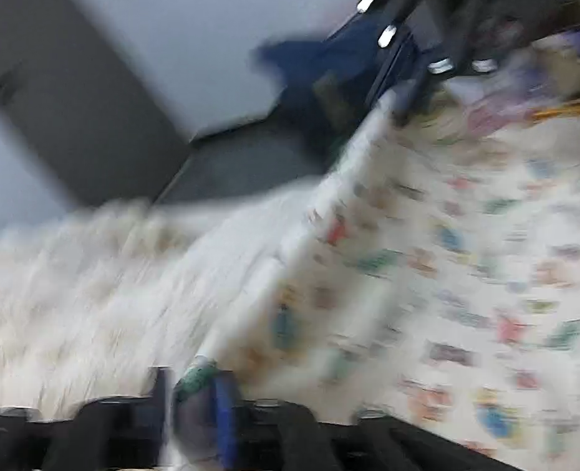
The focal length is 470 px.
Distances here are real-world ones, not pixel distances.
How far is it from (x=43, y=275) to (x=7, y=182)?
4.822 feet

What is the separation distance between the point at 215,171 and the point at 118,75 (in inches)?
27.00

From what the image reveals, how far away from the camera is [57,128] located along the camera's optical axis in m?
1.842

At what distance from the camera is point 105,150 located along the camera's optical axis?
2031 mm

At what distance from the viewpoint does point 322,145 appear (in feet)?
5.330

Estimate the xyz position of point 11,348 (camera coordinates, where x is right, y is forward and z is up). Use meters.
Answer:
(-0.278, 0.402, -0.113)

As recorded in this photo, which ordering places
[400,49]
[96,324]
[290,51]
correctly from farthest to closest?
[290,51], [96,324], [400,49]

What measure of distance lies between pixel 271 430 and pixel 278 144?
82.18 inches

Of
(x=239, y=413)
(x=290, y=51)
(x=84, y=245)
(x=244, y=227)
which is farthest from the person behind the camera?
(x=290, y=51)

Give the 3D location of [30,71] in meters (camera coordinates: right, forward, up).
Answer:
(-1.093, 1.739, 0.750)

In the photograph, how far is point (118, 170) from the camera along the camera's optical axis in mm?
2082

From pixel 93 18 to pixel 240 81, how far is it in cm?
80.5

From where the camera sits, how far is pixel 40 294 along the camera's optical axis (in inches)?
18.20

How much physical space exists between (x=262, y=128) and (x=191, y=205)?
0.566 meters

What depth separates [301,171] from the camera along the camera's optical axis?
72.87 inches

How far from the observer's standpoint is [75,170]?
190.4cm

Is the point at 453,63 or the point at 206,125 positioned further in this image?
the point at 206,125

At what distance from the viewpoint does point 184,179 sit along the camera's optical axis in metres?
2.302

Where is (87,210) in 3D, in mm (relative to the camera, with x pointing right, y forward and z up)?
(-891, 1943, 122)

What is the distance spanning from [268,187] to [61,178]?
897 millimetres

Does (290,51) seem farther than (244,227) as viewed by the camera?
Yes

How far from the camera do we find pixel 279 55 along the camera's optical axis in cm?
142.3
